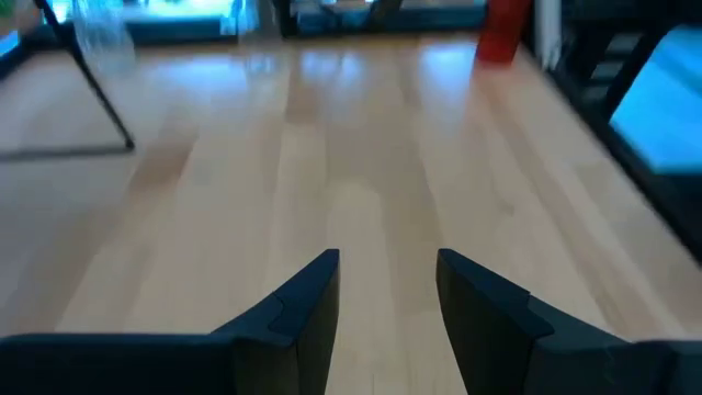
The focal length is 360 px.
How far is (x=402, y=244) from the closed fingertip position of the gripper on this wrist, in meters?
0.18

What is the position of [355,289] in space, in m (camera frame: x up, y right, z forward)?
(-0.064, 0.001, 0.259)

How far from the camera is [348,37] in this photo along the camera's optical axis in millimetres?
535

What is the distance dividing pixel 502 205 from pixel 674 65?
8.594 ft

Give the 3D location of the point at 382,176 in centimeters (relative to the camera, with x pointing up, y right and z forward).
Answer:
(2.4, 2.7, 33.7)

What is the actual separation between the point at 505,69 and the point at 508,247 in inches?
11.47

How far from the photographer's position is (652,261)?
270mm

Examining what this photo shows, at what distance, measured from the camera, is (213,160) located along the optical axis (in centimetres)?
35.5

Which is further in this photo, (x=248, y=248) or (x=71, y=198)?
(x=71, y=198)

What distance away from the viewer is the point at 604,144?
1.196 feet

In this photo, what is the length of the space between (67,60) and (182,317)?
1.579 feet

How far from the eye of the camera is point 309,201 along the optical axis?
12.47 inches

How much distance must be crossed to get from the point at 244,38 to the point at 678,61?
272.0 centimetres

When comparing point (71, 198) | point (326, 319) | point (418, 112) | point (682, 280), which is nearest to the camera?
point (326, 319)

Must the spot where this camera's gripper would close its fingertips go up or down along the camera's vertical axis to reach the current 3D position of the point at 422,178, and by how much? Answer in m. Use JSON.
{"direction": "up", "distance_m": 0.040}

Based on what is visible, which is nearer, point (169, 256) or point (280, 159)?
point (169, 256)

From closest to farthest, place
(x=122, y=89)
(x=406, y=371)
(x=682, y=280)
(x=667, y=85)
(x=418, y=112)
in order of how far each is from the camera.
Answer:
(x=406, y=371), (x=682, y=280), (x=418, y=112), (x=122, y=89), (x=667, y=85)

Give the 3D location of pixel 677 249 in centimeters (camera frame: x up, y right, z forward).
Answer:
(-3.8, 25.5, 27.7)

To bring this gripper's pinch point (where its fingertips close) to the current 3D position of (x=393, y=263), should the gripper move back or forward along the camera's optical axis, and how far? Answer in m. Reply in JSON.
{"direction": "forward", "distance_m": 0.163}

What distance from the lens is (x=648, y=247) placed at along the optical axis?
0.28 m

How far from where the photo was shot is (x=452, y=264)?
0.09m

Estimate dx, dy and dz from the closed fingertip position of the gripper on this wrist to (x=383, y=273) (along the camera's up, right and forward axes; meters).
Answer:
(-0.036, 0.012, 0.158)

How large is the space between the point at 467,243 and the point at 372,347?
114mm

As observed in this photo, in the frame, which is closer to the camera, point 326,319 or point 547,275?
point 326,319

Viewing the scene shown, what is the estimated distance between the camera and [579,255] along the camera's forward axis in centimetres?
27.5

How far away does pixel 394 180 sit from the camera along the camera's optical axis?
0.33 metres

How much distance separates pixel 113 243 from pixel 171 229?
0.05 meters
